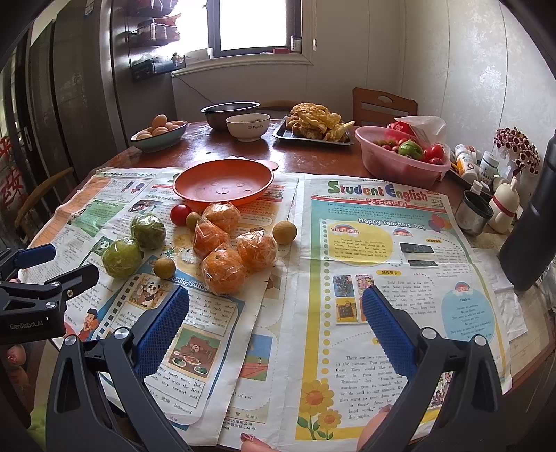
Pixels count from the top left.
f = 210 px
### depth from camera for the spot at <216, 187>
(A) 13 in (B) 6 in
A

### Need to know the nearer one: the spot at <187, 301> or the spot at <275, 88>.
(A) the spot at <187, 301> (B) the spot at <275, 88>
A

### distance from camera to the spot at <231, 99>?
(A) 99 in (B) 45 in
B

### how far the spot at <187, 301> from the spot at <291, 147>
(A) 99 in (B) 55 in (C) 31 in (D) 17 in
D

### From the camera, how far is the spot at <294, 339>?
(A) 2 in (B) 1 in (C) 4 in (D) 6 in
D

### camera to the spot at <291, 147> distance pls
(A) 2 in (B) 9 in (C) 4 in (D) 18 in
D

